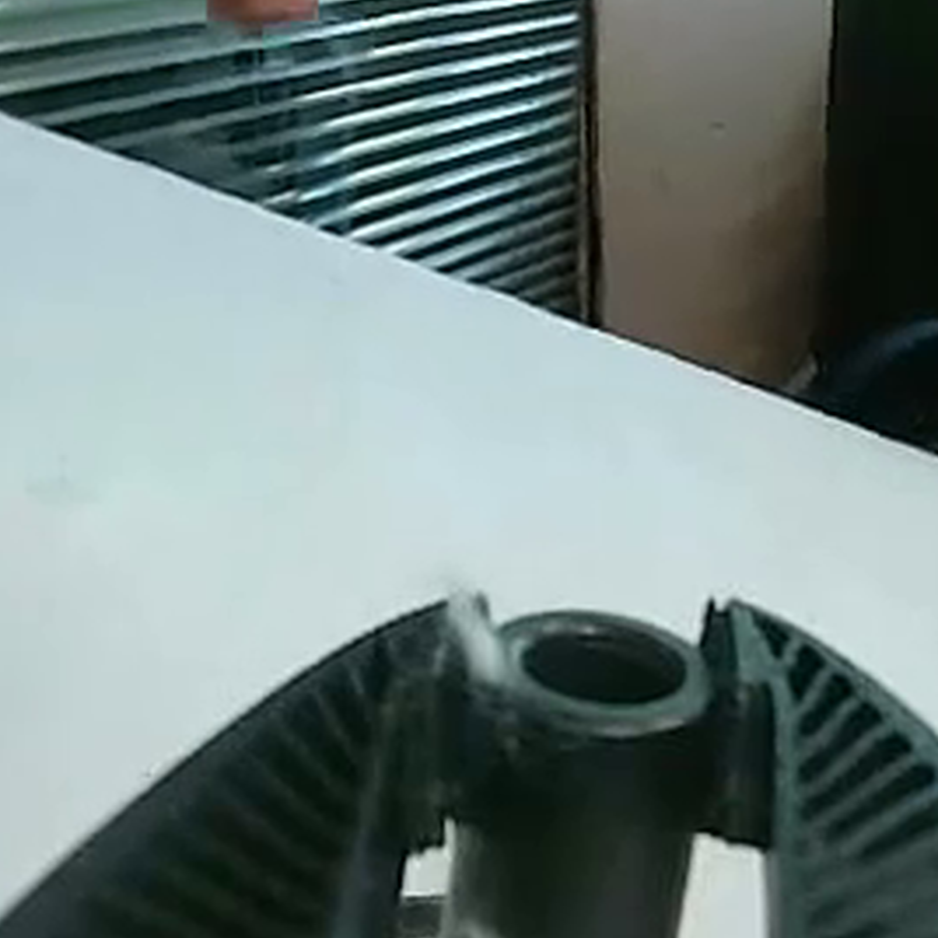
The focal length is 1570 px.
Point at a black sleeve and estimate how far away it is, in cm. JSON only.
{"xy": [572, 890], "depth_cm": 12.1}
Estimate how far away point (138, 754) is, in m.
0.33
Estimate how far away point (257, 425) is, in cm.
46.4
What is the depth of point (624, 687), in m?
0.13
